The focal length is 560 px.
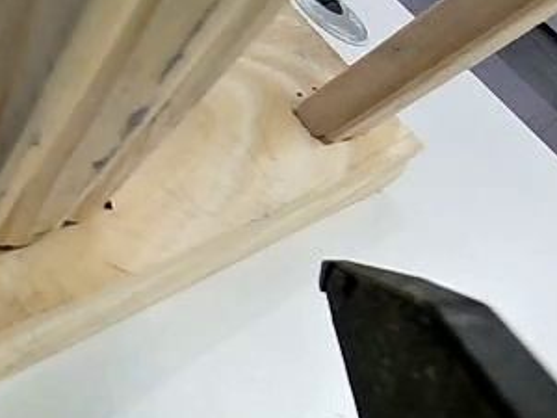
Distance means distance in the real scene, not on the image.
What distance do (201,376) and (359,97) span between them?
127mm

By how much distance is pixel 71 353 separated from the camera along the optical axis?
0.440ft

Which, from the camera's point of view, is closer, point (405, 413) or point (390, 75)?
point (405, 413)

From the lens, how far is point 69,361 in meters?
0.133

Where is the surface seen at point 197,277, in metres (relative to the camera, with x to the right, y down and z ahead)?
(-0.025, 0.021, 0.174)

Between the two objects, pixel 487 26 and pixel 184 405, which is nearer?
pixel 184 405

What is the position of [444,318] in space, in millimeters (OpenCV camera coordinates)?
(19, 13, 73)

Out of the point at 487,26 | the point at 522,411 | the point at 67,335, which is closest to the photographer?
the point at 522,411

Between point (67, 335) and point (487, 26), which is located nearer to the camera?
point (67, 335)

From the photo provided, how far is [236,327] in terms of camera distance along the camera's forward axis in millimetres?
172

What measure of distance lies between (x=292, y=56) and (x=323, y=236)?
0.095 metres

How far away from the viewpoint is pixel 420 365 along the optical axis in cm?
7.6

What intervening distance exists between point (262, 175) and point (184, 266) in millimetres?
54

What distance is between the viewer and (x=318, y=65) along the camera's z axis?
282mm

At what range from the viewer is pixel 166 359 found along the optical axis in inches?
5.90

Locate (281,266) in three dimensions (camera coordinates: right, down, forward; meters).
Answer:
(0.001, 0.020, 0.202)

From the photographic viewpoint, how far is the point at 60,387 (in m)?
0.127

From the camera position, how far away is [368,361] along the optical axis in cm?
9.1

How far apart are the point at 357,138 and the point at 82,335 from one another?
0.157 m

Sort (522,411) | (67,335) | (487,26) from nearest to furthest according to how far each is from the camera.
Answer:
(522,411)
(67,335)
(487,26)

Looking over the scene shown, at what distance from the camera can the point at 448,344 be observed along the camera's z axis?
0.071 m

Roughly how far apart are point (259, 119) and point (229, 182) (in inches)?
1.80

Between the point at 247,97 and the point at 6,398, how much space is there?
15.0 centimetres
